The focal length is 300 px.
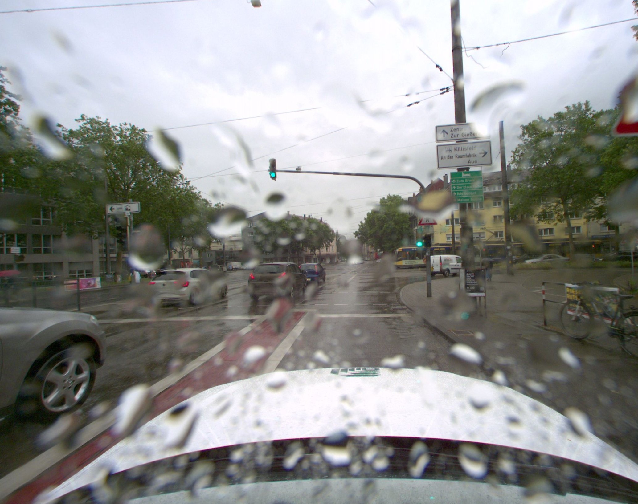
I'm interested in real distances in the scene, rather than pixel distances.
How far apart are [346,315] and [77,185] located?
41265 mm

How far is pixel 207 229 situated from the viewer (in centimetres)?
7864

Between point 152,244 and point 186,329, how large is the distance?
10.9 feet

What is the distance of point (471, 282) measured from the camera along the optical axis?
8976mm

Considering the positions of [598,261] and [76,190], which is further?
[76,190]

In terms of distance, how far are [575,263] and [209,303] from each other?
33.5m

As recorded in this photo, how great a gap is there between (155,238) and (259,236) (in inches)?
2677

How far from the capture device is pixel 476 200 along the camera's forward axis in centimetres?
884

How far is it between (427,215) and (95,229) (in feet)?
166

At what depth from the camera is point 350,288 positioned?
54.8 ft

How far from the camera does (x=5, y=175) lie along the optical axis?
117ft

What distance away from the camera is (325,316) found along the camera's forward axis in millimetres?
8421

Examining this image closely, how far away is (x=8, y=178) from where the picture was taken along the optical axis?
107 ft

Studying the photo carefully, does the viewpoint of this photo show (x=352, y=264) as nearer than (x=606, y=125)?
No

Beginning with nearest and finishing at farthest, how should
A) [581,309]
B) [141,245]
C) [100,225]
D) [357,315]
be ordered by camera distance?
[581,309] < [357,315] < [141,245] < [100,225]

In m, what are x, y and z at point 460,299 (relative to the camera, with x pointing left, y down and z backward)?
(-4.86, 1.62, -9.71)

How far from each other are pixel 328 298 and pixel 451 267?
1552cm

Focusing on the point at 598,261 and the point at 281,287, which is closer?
the point at 281,287

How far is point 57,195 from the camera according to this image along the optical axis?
37539 millimetres

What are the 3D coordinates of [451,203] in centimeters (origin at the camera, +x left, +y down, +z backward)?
(-425, -153, -912)

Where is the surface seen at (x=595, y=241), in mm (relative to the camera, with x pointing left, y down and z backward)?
(-37099, -1411, -36131)

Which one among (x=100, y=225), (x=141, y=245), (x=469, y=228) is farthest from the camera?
(x=100, y=225)

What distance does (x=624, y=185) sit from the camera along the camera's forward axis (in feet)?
54.0
